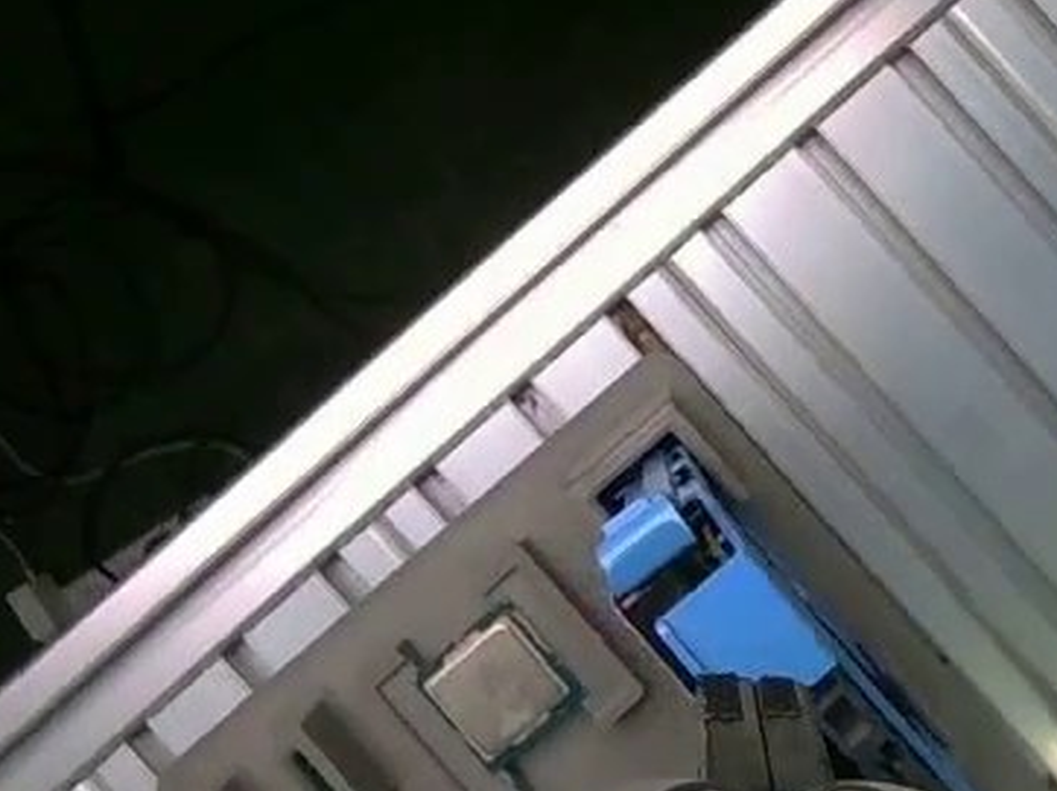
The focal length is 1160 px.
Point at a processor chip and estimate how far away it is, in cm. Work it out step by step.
Pixel: (494, 687)
Edge pixels: (460, 642), (532, 733)
Apparent span = √((532 - 460)² + (733 - 642)²) = 116 px
Real span ≈ 3.4 cm
Depth = focal length × real span / apparent span = 1160 × 3.4 / 116 = 34.0 cm
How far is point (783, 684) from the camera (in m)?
0.151
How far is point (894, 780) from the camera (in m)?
0.204
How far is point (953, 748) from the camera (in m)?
0.354
